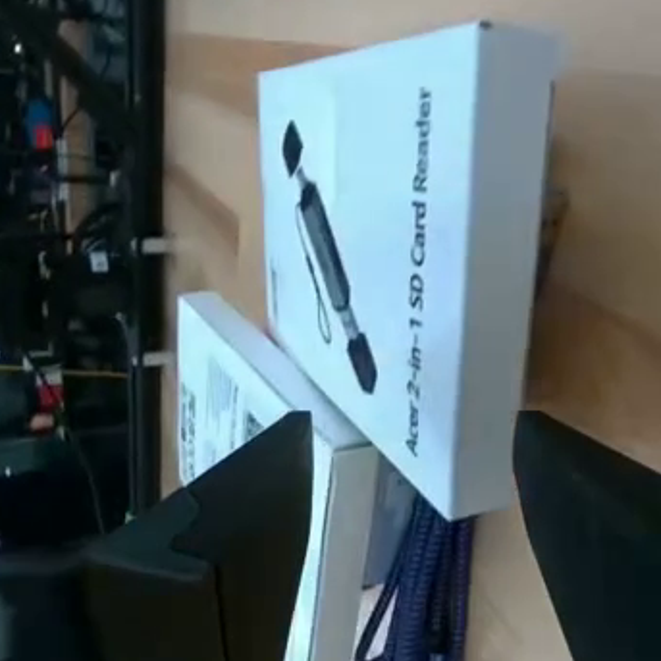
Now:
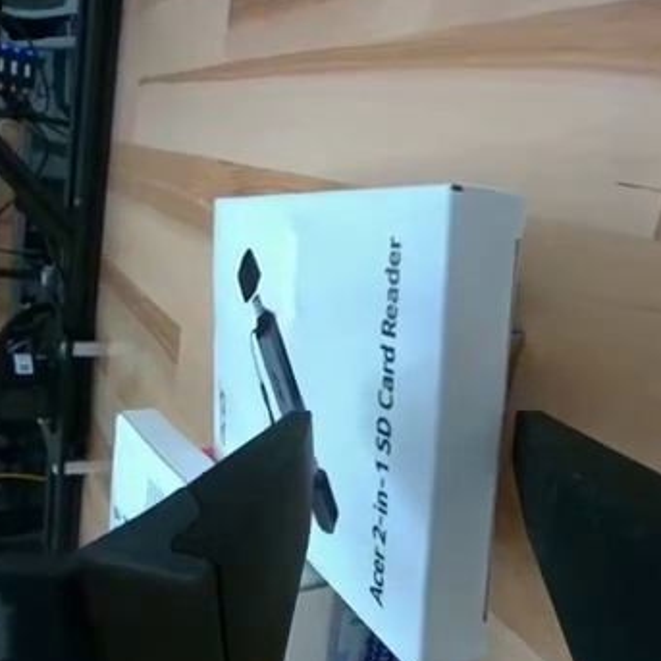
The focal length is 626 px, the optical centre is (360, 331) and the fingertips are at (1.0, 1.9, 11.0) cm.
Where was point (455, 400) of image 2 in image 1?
[484, 253]
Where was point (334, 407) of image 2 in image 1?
[371, 271]
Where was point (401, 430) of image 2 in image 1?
[433, 286]
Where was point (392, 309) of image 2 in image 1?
[422, 163]
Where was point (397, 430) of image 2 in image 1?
[429, 286]
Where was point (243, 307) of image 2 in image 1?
[288, 182]
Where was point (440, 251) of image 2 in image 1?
[469, 96]
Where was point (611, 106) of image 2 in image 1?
out of view
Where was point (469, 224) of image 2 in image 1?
[499, 65]
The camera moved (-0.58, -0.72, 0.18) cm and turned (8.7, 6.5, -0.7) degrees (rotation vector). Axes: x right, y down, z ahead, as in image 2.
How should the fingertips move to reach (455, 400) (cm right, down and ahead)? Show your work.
In image 1: (484, 253)
Lens distortion: small
Without the rotation = (484, 253) rotated by (-8.7, -6.5, 0.7) degrees = (411, 350)
Disparity in y = 350 - 400 = -50 px
Pixels from centre = 350 - 331 = 19 px
Depth = (focal length * move down - pixels from centre * move ahead) / disparity = (626 * (-0.72) - 19 * 0.18) / (-50) = (-450.72 - 3.42) / (-50) = -454.14 / (-50) = 9.1 cm
Right of the camera = (x - centre x) * depth / focal length = (455 - 360) * 9.1 / 626 = 1.4 cm
Down from the camera = (y - centre y) * depth / focal length = (400 - 331) * 9.1 / 626 = 1.0 cm
From the fingertips = (right, down, depth) - fingertips = (1.4, 1.0, 9.1) - (1.0, 1.9, 11.0) = (0.4, -0.9, -1.9) cm
Would the fingertips close on that exact spot? maybe
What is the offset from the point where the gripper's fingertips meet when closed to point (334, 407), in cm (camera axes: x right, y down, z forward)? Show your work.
In image 1: (371, 271)
Lens distortion: small
Without the rotation = (371, 271) rotated by (-8.7, -6.5, 0.7) degrees = (300, 366)
Disparity in y = 366 - 407 = -41 px
Pixels from centre = 366 - 331 = 35 px
Depth = (focal length * move down - pixels from centre * move ahead) / disparity = (626 * (-0.72) - 35 * 0.18) / (-41) = (-450.72 - 6.3) / (-41) = -457.02 / (-41) = 11.1 cm
Right of the camera = (x - centre x) * depth / focal length = (334 - 360) * 11.1 / 626 = -0.5 cm
Down from the camera = (y - centre y) * depth / focal length = (407 - 331) * 11.1 / 626 = 1.3 cm
From the fingertips = (right, down, depth) - fingertips = (-0.5, 1.3, 11.1) - (1.0, 1.9, 11.0) = (-1.5, -0.6, 0.1) cm
Would the fingertips close on that exact spot? yes
